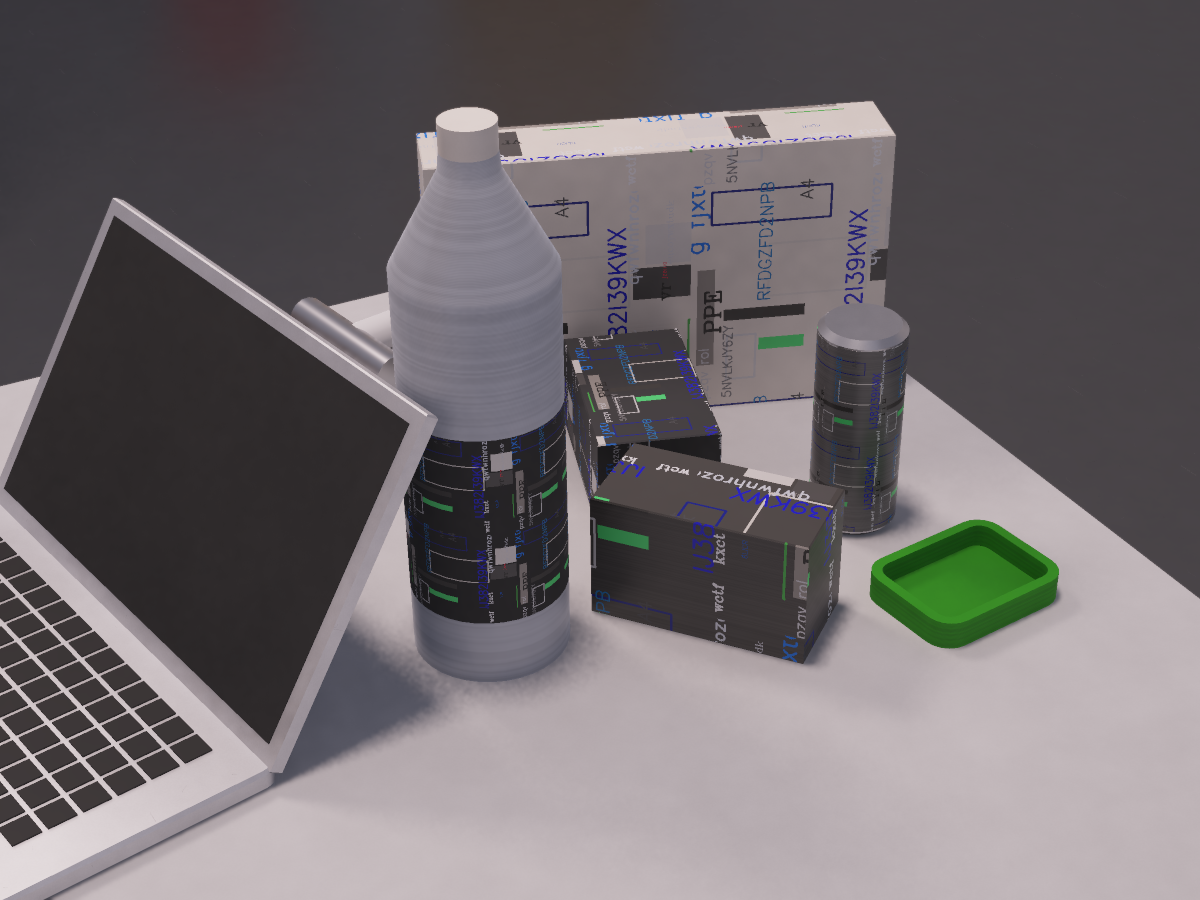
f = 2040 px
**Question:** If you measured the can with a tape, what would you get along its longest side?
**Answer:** Roughly 140 millimetres.

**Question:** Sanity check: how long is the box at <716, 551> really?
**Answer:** Roughly 144 millimetres.

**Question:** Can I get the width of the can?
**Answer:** Roughly 52 millimetres.

